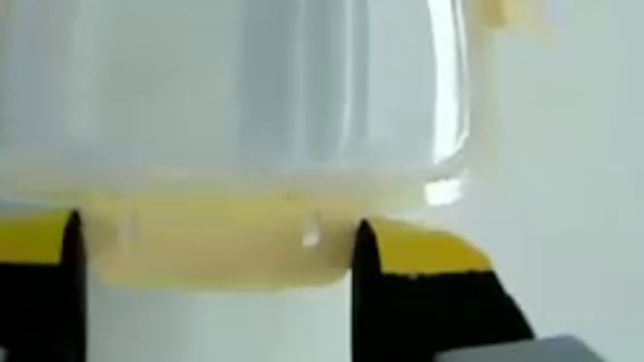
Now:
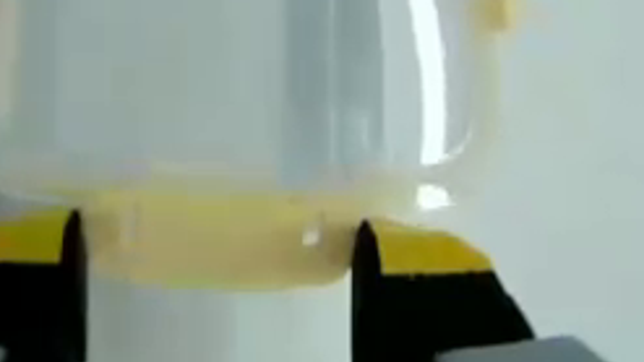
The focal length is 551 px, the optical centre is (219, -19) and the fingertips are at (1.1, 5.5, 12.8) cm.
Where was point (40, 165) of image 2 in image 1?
[37, 165]
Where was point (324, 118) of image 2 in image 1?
[321, 117]
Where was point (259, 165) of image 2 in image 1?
[257, 164]
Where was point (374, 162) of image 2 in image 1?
[371, 162]
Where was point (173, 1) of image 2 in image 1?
out of view
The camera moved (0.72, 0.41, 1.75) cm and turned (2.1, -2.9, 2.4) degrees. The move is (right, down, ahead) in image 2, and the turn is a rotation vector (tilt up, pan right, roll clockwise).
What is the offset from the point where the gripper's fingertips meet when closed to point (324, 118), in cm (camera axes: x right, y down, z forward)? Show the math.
Match in image 1: (321, 117)
Lens distortion: too large to triangulate
Depth ~ 19.2 cm
Right of the camera ~ 3.8 cm
Down from the camera ~ 5.0 cm
Offset = (right, down, depth) - fingertips = (3.8, 5.0, 19.2) - (1.1, 5.5, 12.8) = (2.7, -0.5, 6.4) cm
Between the fingers? no
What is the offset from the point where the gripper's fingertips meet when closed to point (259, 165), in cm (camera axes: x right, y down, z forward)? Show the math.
Match in image 1: (257, 164)
Lens distortion: too large to triangulate
Depth ~ 18.5 cm
Right of the camera ~ 1.4 cm
Down from the camera ~ 6.5 cm
Offset = (right, down, depth) - fingertips = (1.4, 6.5, 18.5) - (1.1, 5.5, 12.8) = (0.3, 1.0, 5.7) cm
Between the fingers? no
